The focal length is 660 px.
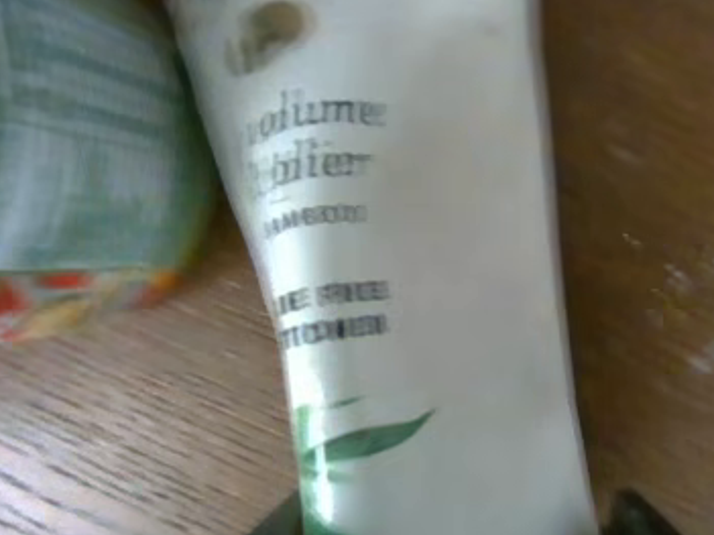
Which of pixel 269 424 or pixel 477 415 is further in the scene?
pixel 269 424

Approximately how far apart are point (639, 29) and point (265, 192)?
0.067m

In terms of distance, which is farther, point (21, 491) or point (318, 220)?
point (21, 491)

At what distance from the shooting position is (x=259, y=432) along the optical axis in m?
0.132

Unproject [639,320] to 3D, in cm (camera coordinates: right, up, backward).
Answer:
(4.7, -0.9, -10.5)

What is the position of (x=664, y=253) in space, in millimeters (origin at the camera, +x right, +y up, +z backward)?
(51, 2, -103)

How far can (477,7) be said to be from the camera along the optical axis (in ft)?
0.305

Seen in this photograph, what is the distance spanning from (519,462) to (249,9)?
0.236 ft

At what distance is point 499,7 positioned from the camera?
0.309ft

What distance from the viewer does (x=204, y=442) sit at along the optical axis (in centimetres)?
13.6

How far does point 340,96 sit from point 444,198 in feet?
0.062

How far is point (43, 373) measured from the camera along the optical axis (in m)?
0.150

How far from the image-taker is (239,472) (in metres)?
0.134

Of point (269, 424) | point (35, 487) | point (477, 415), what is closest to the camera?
point (477, 415)

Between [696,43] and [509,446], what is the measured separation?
7.2 cm

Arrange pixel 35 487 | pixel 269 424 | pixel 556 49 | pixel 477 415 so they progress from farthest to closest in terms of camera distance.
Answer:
pixel 35 487 > pixel 269 424 > pixel 556 49 > pixel 477 415

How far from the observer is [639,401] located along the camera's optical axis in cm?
10.5

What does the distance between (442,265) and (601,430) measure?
0.045 m

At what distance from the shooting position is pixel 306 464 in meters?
0.085

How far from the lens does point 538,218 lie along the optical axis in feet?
0.326

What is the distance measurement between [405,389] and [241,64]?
0.164ft

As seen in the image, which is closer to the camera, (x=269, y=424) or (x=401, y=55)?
(x=401, y=55)

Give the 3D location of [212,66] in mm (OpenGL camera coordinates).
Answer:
(-20, 29, -101)
